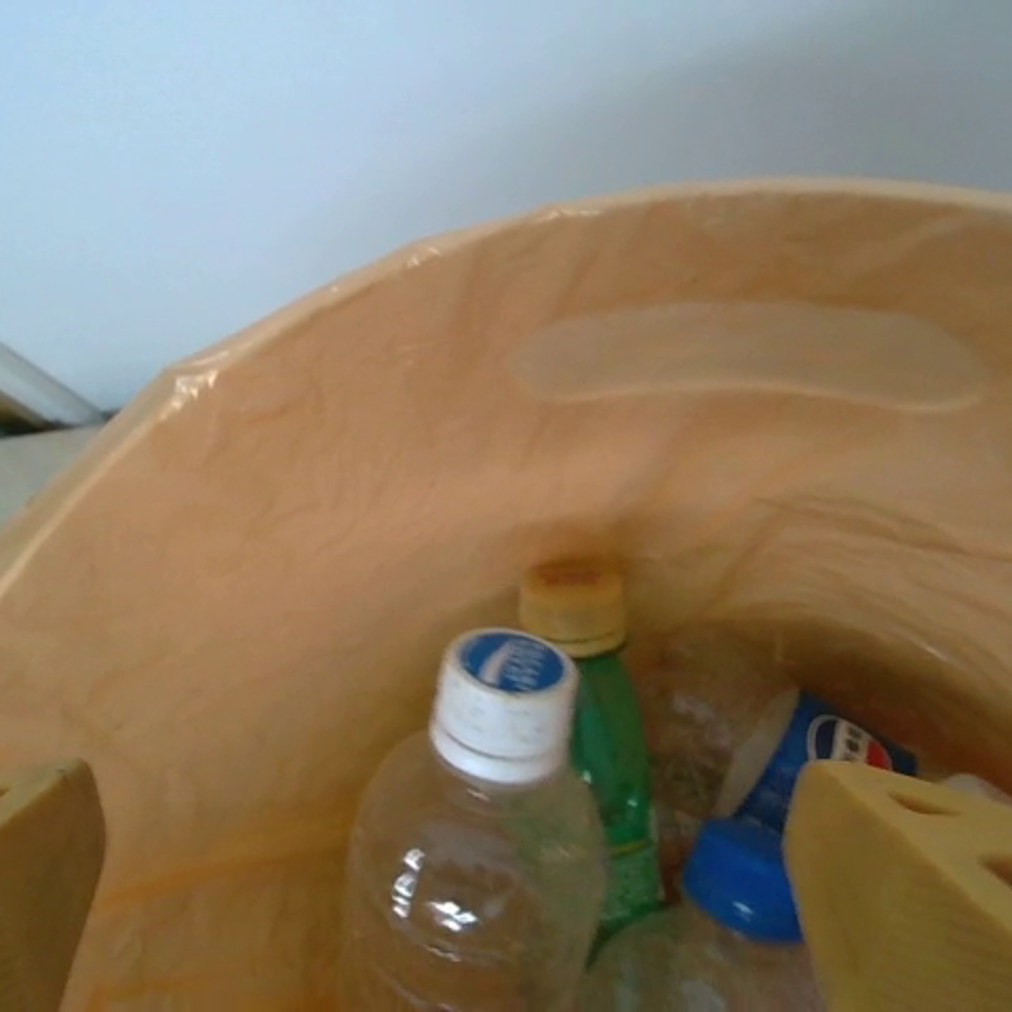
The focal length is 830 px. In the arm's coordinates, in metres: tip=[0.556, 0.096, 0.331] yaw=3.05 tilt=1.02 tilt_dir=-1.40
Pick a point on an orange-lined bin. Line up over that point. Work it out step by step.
Orange-lined bin: pixel (300, 551)
Spot straight below the gripper: (671, 888)
Gap right in the picture ≈ -0.067 m
Gap up in the picture ≈ 0.072 m
Picture right, in the arm's axes = (cos(yaw), sin(yaw)) = (cos(3.05), sin(3.05)) = (-0.996, 0.091)
Picture up, in the arm's axes = (-sin(yaw), cos(yaw)) = (-0.091, -0.996)
Move = gap right × picture right + gap up × picture up = -0.067 × (-0.996, 0.091) + 0.072 × (-0.091, -0.996) = (0.060, -0.078) m
Target = tip + move = (0.556, 0.096) + (0.060, -0.078) = (0.616, 0.018) m
Length of the move = √(0.060² + (-0.078)²) = 0.098 m
Lined up before the move (within 0.02 m)? 0.098 ≥ 0.02, so no
